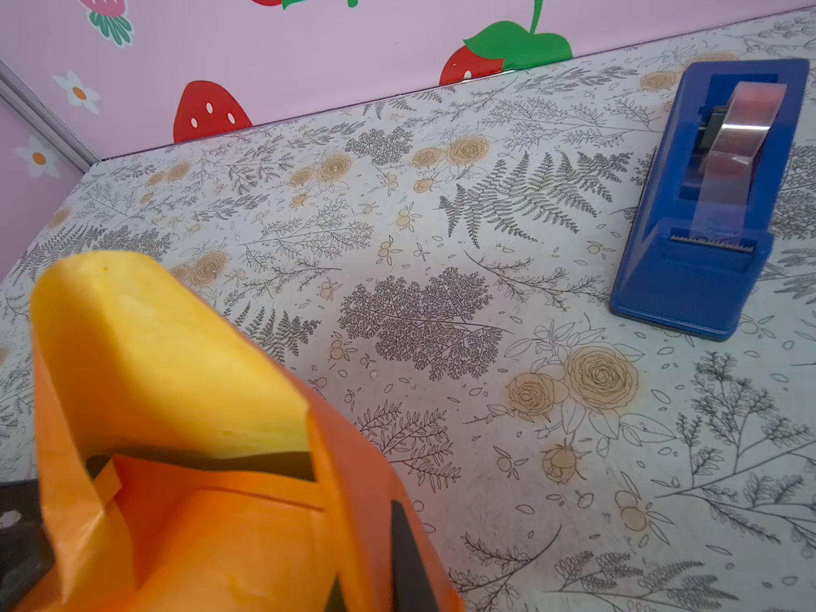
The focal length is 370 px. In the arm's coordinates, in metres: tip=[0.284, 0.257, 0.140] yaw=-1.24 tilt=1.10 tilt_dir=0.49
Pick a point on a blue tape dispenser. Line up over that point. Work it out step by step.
Blue tape dispenser: pixel (700, 240)
Spot straight below the gripper: (378, 524)
Gap right in the image ≈ 0.144 m
Gap up in the image ≈ 0.114 m
Image right, in the arm's axes = (cos(yaw), sin(yaw)) = (cos(-1.24), sin(-1.24)) = (0.325, -0.946)
Image up, in the arm's axes = (-sin(yaw), cos(yaw)) = (0.946, 0.325)
Move = gap right × image right + gap up × image up = 0.144 × (0.325, -0.946) + 0.114 × (0.946, 0.325) = (0.155, -0.099) m
New position = tip + move = (0.284, 0.257) + (0.155, -0.099) = (0.439, 0.158) m
Length of the move = √(0.155² + (-0.099)²) = 0.184 m
Lined up before the move (within 0.02 m)? 0.184 ≥ 0.02, so no
